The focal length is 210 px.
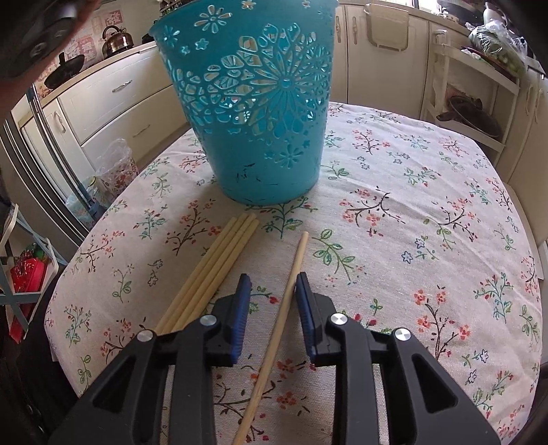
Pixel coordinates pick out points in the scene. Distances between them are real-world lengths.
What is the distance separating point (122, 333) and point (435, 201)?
0.943 feet

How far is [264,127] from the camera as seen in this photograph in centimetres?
11.8

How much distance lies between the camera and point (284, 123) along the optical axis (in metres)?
0.119

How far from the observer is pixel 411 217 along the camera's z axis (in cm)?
14.9

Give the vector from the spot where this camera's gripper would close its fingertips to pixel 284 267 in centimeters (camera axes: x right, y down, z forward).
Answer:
(0.6, -1.2, 0.9)

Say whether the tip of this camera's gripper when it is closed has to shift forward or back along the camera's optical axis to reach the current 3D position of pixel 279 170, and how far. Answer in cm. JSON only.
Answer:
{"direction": "forward", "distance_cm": 1.9}

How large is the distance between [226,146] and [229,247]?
0.235ft

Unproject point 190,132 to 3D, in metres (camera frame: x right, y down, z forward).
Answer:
(-0.134, -0.157, 0.295)

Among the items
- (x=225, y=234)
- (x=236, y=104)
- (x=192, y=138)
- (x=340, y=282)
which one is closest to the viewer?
(x=236, y=104)

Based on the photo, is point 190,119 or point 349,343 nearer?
point 349,343

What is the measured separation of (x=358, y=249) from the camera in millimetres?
139

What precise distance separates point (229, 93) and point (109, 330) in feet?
0.609

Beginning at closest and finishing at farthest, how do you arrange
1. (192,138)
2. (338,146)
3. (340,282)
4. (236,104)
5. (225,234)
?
(236,104) → (340,282) → (225,234) → (338,146) → (192,138)

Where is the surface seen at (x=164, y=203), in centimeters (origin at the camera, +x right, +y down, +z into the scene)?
(-11.3, -2.7, 19.5)

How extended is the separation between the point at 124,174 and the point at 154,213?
2.712 ft

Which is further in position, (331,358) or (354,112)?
(354,112)

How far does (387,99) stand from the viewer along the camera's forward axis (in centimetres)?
73.6

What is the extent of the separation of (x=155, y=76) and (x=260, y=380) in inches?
60.57

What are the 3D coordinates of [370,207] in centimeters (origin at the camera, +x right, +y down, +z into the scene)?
(8.0, -1.8, 16.1)

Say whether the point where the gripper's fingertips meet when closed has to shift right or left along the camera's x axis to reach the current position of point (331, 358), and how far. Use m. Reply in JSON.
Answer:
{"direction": "right", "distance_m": 0.019}

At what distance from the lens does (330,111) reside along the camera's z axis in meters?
0.285

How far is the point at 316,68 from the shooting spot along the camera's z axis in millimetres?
98

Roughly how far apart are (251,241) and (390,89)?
997 millimetres

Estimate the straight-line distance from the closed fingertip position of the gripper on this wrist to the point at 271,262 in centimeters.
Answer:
1.9

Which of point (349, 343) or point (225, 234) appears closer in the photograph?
point (349, 343)

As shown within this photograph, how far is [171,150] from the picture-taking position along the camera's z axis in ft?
0.875

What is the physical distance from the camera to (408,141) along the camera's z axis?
0.728ft
